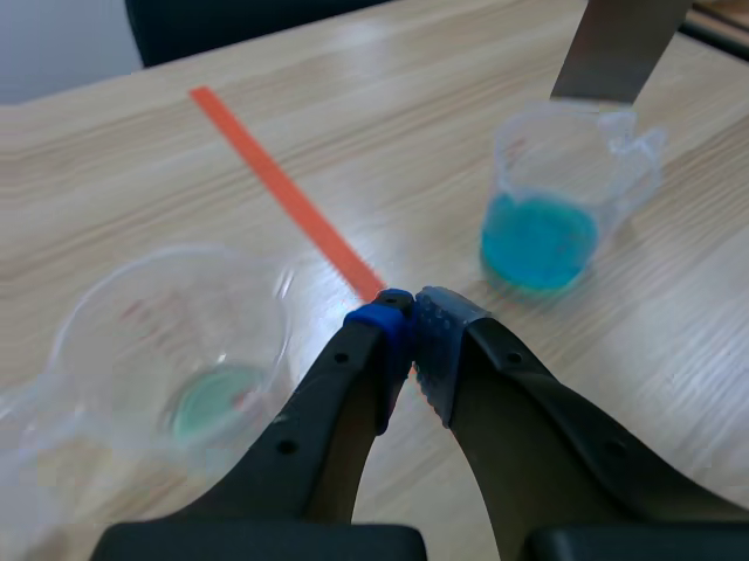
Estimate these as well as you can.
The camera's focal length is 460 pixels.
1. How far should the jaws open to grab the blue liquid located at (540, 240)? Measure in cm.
Approx. 7.1cm
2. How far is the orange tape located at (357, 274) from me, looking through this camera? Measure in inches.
Approx. 12.4in
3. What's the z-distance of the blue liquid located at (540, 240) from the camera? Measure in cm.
Approx. 27.8cm
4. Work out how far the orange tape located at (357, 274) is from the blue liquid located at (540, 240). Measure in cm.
Approx. 12.0cm
